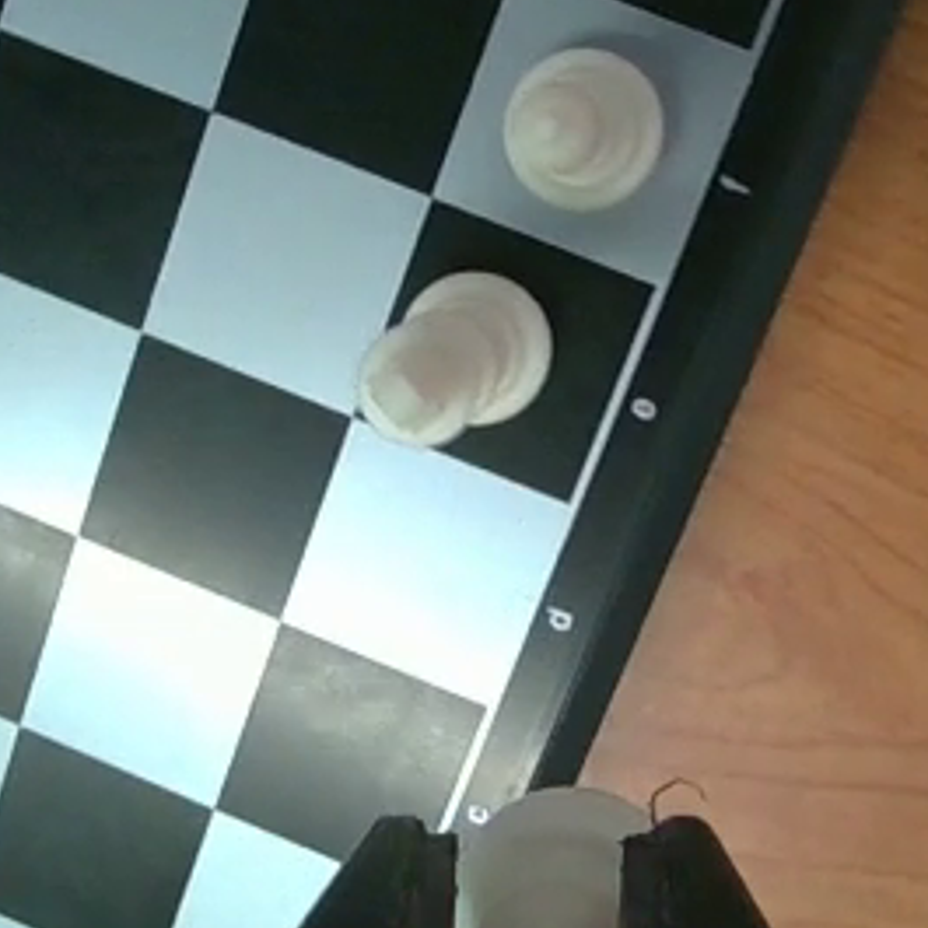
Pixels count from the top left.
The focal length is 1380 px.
Could a parallel gripper set to 0.8 centimeters close around the white pawn near 586,106? Return a boolean.
Answer: False
The white pawn near 586,106 is how far from the camera? Answer in a sentence.
Answer: It's roughly 16.5 centimeters from the lens.
How far apart, point to point, are the white pawn near 586,106 and the white chessman near 464,362? Tell me briefly.
Answer: Approximately 3.7 centimeters.
What's the z-distance of the white chessman near 464,362 from the camera? Tell me briefly.
Answer: Estimated at 15.1 centimeters.
